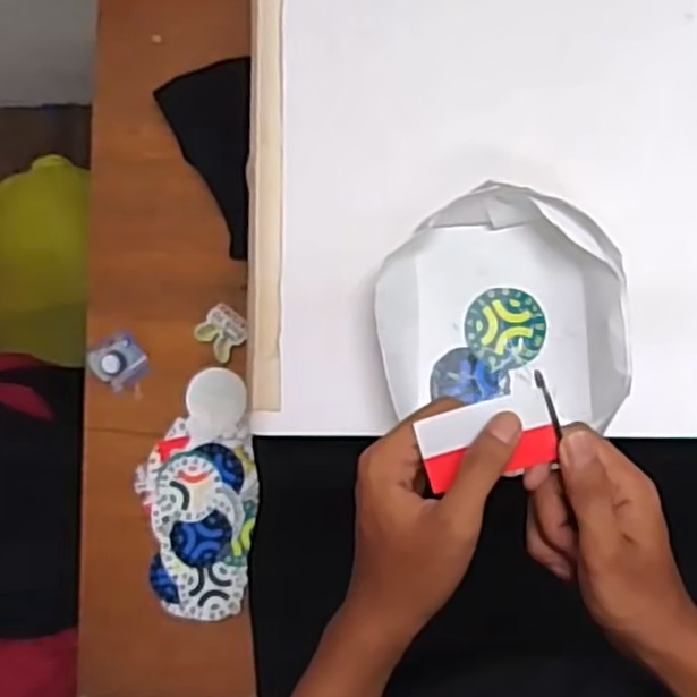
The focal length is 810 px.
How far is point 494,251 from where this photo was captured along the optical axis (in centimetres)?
57.5

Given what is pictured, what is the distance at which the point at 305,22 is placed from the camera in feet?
2.08

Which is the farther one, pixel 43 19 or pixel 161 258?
pixel 43 19

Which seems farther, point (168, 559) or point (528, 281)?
point (168, 559)

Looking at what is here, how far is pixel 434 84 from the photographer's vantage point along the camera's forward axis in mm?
609

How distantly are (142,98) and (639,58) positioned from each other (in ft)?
1.55

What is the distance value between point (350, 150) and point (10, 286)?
44.75 inches

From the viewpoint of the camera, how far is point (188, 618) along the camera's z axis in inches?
29.11

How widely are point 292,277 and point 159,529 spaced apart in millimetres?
294

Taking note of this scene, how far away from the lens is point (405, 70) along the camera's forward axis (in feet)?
2.02

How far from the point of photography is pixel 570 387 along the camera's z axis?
0.55 metres

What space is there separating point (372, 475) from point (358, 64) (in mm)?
341

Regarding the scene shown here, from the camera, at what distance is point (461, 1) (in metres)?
0.61

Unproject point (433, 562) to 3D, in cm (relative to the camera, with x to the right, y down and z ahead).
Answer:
(4.2, 10.7, 39.2)

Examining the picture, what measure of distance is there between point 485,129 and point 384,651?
0.38 metres

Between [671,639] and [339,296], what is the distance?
1.100ft

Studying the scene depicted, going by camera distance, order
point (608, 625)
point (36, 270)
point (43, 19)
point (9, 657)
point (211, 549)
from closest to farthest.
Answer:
point (608, 625) → point (211, 549) → point (9, 657) → point (36, 270) → point (43, 19)

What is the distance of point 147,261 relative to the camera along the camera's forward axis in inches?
30.97

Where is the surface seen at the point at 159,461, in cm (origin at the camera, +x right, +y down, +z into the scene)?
(-16.8, 10.6, 77.1)

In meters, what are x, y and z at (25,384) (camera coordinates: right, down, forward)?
(-0.375, 0.049, 1.043)

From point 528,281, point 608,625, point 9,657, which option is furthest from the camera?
point 9,657

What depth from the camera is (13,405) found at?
101.5cm
